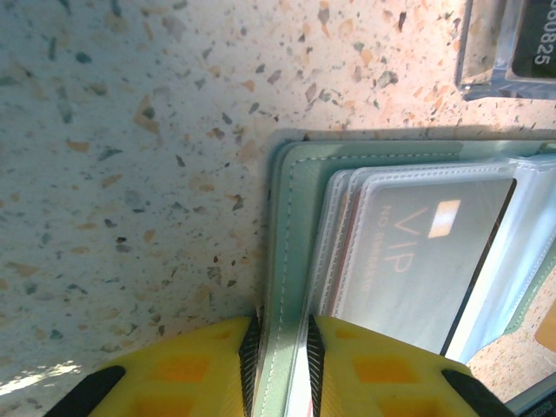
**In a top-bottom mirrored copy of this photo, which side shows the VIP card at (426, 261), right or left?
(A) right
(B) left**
A

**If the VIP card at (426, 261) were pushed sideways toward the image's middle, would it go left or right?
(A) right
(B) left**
B

